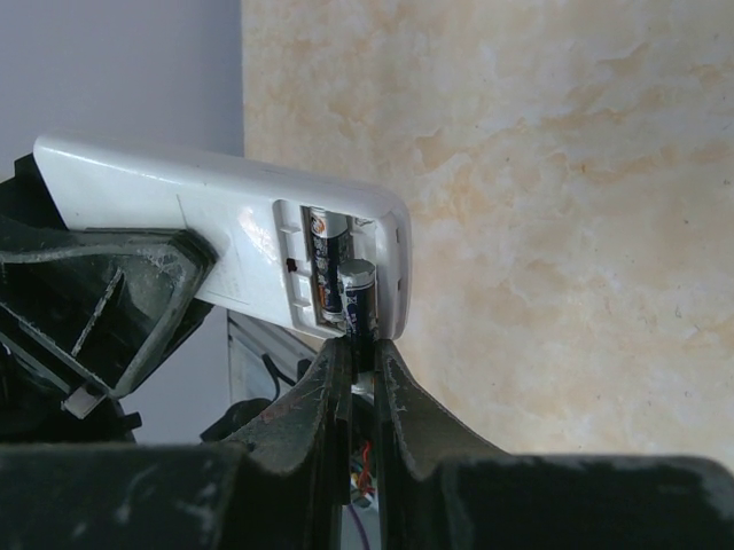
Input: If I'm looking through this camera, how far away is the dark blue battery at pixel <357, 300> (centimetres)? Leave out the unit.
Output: 12.7
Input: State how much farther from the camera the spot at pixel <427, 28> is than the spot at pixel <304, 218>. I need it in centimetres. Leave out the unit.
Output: 23.4
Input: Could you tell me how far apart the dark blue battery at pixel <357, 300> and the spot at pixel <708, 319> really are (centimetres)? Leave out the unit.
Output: 22.3
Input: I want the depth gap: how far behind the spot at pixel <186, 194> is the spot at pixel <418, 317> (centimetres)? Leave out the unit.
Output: 28.7
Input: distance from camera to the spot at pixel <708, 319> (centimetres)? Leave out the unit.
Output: 25.4
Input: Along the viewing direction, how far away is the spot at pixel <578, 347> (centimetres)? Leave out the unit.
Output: 31.6
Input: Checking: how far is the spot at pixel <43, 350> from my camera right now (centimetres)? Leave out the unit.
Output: 19.8
